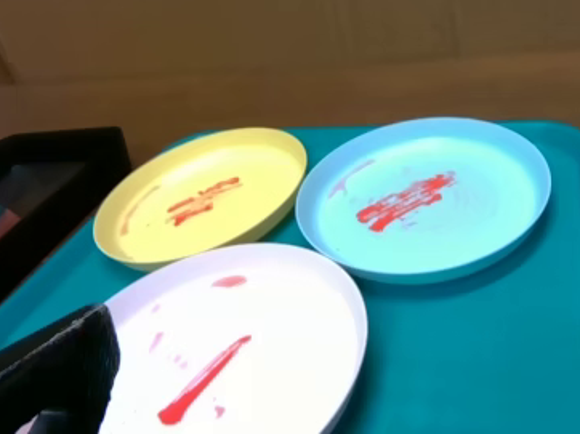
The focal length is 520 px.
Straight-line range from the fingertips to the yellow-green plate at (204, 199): 397 mm.
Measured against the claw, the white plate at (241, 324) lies left.
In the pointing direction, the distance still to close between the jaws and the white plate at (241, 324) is 174 mm.
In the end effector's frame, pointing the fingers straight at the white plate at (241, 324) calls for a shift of 76 mm left and 165 mm down.
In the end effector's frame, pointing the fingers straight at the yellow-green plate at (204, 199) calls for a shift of 144 mm left and 167 mm down.
